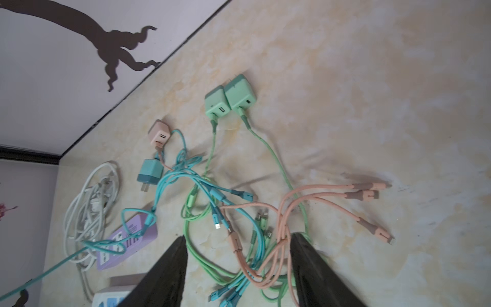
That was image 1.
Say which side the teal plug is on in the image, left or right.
left
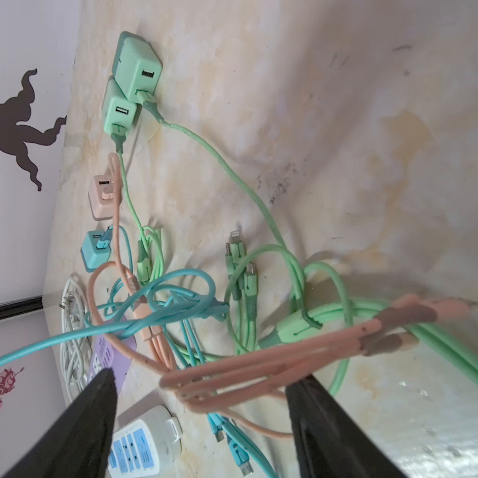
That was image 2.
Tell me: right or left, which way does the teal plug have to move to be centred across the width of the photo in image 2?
right
